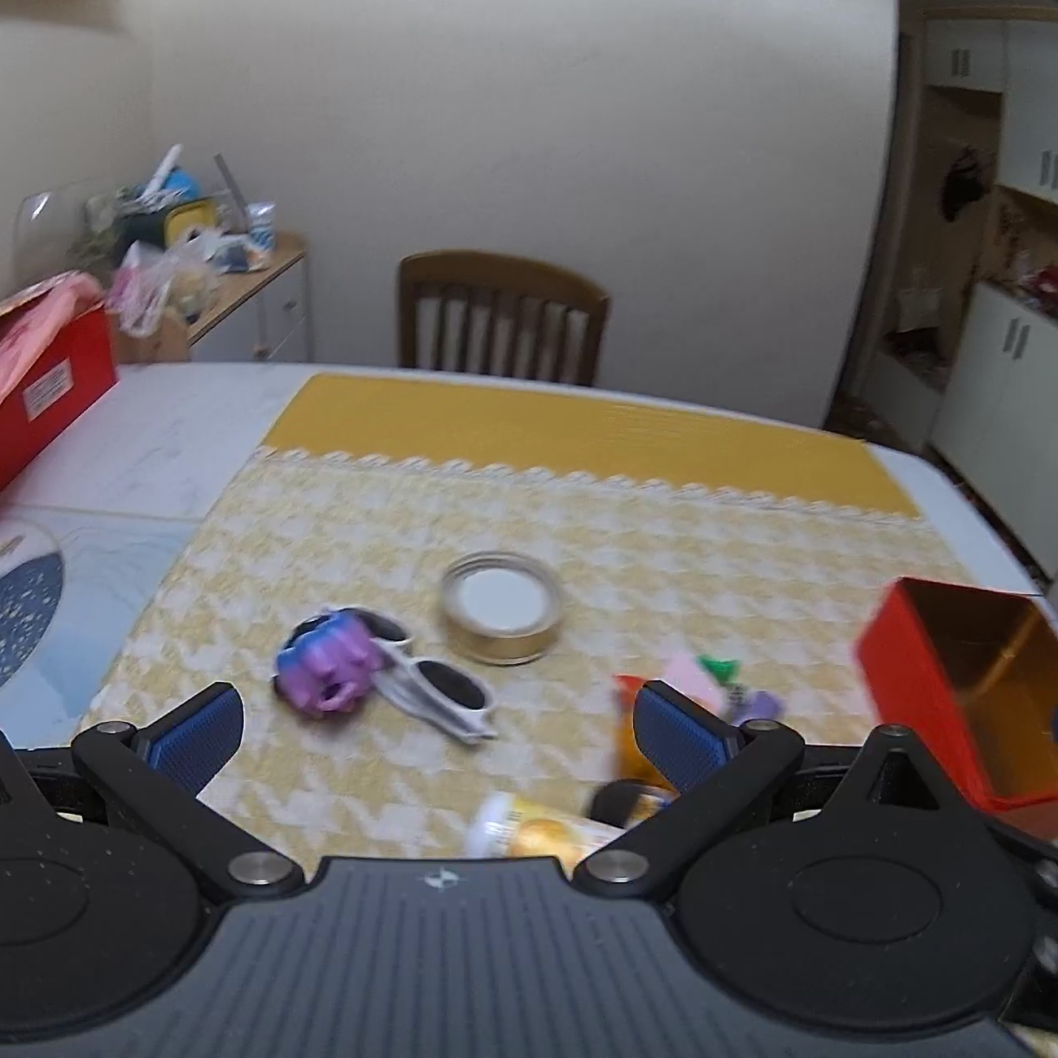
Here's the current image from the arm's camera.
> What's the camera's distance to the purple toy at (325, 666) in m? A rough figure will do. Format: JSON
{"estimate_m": 0.28}
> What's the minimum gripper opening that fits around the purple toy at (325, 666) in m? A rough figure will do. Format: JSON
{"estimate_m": 0.05}
